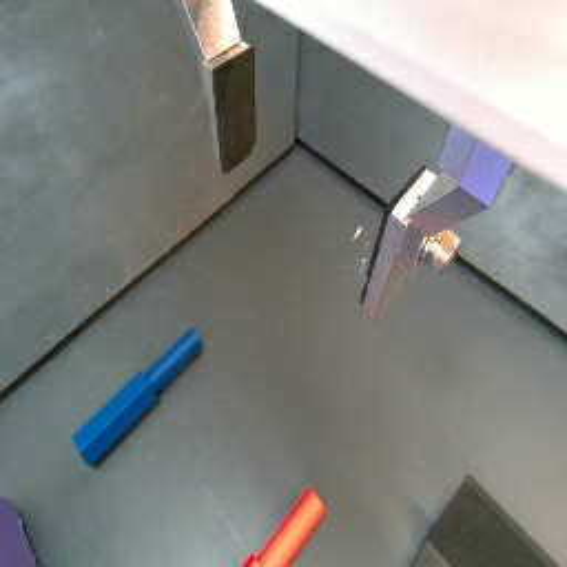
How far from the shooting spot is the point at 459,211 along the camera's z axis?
0.096 meters

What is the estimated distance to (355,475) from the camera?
23.8 cm

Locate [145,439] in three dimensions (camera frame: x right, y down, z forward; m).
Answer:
(-0.097, 0.085, 0.254)

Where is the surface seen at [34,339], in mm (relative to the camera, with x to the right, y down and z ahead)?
(-196, 33, 277)

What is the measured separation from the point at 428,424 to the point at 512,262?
0.137 meters

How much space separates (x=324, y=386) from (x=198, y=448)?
100mm

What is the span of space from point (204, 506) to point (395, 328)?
0.181 metres

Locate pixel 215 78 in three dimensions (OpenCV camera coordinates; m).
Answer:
(-0.021, -0.053, 0.118)

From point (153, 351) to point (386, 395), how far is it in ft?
0.622

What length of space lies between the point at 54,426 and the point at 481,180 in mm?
298

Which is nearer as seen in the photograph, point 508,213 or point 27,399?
point 27,399

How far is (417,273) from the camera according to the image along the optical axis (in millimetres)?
319

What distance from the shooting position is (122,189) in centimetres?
31.0

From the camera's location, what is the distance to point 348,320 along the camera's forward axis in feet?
0.976

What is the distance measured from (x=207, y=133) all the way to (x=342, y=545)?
29.5 cm

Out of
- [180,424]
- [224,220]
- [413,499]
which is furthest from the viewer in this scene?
[224,220]

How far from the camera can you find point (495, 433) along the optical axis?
24.8cm

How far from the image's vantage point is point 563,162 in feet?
0.190

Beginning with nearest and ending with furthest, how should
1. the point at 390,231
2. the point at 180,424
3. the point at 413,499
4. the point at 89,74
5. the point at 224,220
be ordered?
the point at 390,231 < the point at 413,499 < the point at 180,424 < the point at 89,74 < the point at 224,220

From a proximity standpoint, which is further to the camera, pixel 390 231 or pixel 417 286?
pixel 417 286

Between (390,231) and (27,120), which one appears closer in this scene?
(390,231)

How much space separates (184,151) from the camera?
1.110 ft

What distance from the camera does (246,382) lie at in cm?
27.3
